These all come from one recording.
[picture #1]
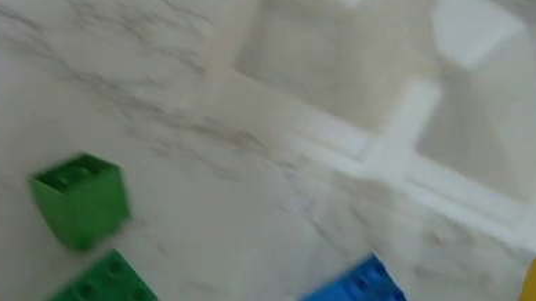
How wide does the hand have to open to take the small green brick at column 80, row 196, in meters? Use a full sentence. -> For the small green brick at column 80, row 196, the width is 0.040 m.
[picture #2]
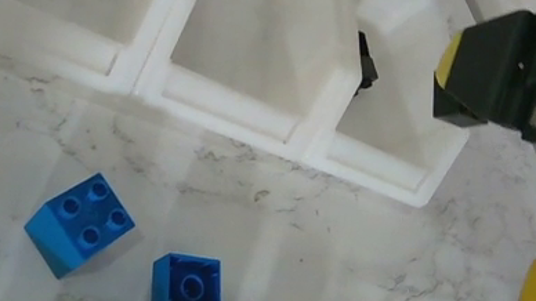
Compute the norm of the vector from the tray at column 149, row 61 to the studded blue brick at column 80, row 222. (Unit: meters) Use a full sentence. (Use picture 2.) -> Measured point to point, the tray at column 149, row 61 and the studded blue brick at column 80, row 222 are 0.098 m apart.
